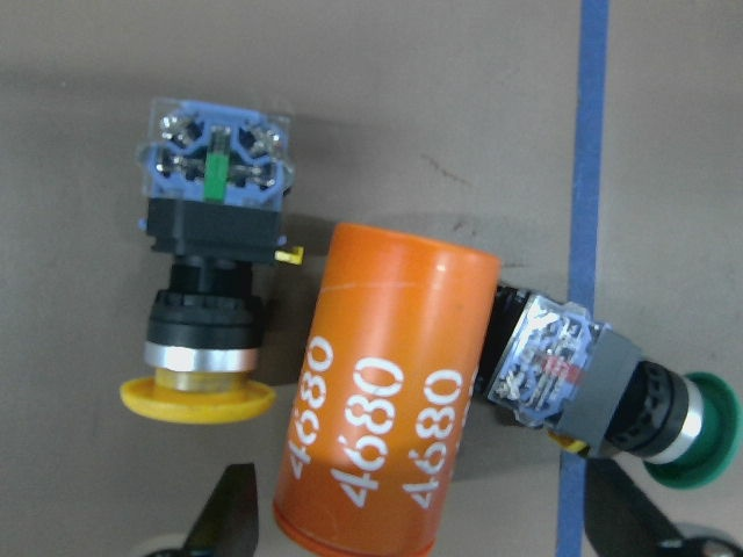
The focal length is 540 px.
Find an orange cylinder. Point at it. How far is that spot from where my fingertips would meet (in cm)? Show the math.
Where the fingertips would meet: at (416, 473), depth: about 16.0 cm
Orange cylinder: at (406, 301), depth: about 12.2 cm
Forward = object depth - fingertip depth = 12.2 - 16.0 = -3.8 cm
Right of the fingertips: about -0.5 cm
Down from the fingertips: about -5.3 cm
Distance = sqrt(forward^2 + right^2 + down^2) = sqrt((-3.8)^2 + (-0.5)^2 + (-5.3)^2) = 6.5 cm
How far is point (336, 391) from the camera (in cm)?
12.5
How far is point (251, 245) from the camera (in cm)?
13.1
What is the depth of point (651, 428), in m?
0.154
